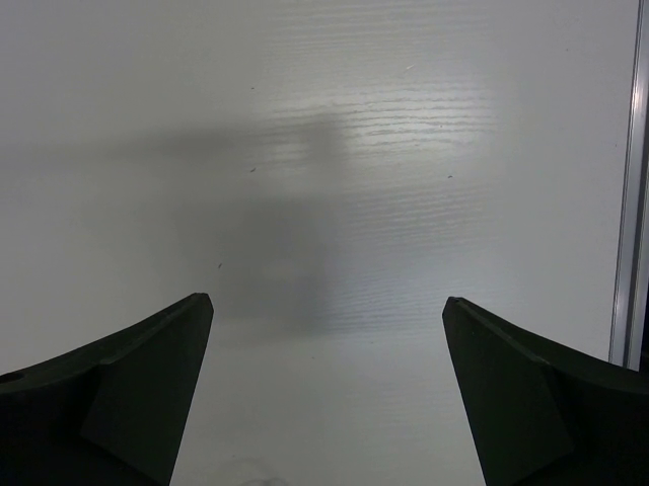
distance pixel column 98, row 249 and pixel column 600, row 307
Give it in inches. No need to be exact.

14 inches

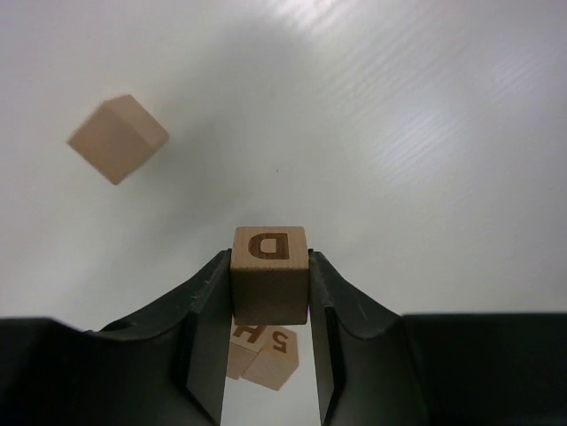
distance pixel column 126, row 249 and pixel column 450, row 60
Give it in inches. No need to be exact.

9 inches

